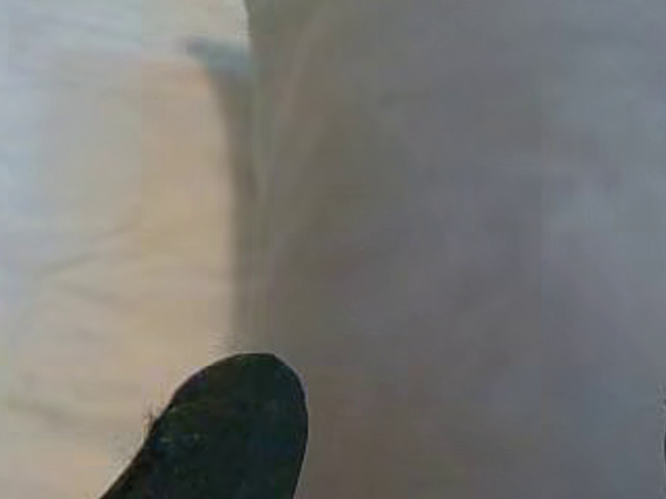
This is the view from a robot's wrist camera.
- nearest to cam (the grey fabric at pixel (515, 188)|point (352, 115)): The grey fabric at pixel (515, 188)
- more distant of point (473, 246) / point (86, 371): Point (86, 371)
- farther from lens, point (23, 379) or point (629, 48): Point (23, 379)
